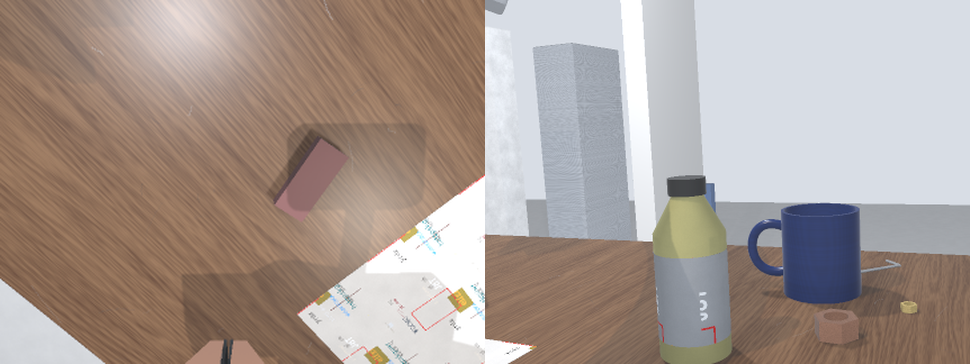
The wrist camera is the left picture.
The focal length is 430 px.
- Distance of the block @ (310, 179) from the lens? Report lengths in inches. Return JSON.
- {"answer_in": 12.8}
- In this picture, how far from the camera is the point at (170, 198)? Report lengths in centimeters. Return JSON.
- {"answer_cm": 34.2}
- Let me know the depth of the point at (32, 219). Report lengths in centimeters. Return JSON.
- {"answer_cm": 34.6}
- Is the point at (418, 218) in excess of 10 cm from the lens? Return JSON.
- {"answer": true}
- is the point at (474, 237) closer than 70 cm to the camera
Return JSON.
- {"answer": true}
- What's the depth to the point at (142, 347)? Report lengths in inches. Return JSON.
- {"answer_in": 14.8}
